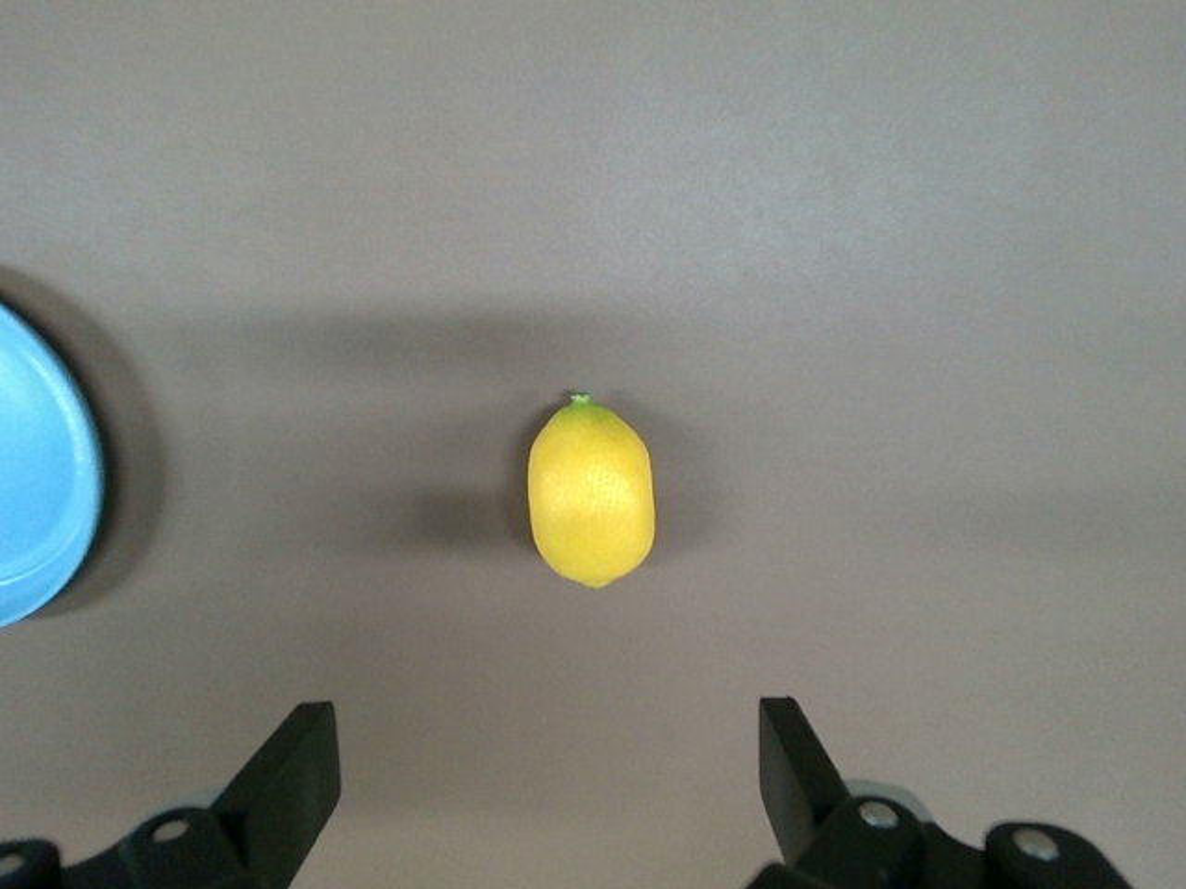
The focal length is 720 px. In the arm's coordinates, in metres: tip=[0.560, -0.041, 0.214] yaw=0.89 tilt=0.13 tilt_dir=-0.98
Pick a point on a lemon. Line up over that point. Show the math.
Lemon: pixel (590, 491)
Spot straight below the gripper: (582, 499)
Error right in the picture ≈ 0.003 m
Error up in the picture ≈ 0.003 m
Picture right, in the arm's axes = (cos(yaw), sin(yaw)) = (cos(0.89), sin(0.89)) = (0.629, 0.777)
Picture up, in the arm's axes = (-sin(yaw), cos(yaw)) = (-0.777, 0.629)
Move = error right · picture right + error up · picture up = 0.003 · (0.629, 0.777) + 0.003 · (-0.777, 0.629) = (0.000, 0.004) m
Goal = tip + move = (0.560, -0.041) + (0.000, 0.004) = (0.560, -0.037) m
Length of the move = √(0.000² + 0.004²) = 0.004 m
Lined up before moving (within 0.02 m)? 0.004 < 0.02, so yes
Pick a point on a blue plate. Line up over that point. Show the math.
Blue plate: pixel (50, 458)
Spot straight below the gripper: (582, 499)
Error right in the picture ≈ -0.279 m
Error up in the picture ≈ 0.007 m
Picture right, in the arm's axes = (cos(yaw), sin(yaw)) = (cos(0.89), sin(0.89)) = (0.629, 0.777)
Picture up, in the arm's axes = (-sin(yaw), cos(yaw)) = (-0.777, 0.629)
Move = error right · picture right + error up · picture up = -0.279 · (0.629, 0.777) + 0.007 · (-0.777, 0.629) = (-0.181, -0.212) m
Goal = tip + move = (0.560, -0.041) + (-0.181, -0.212) = (0.379, -0.253) m
Length of the move = √((-0.181)² + (-0.212)²) = 0.279 m
Lined up before moving (within 0.02 m)? 0.279 ≥ 0.02, so no
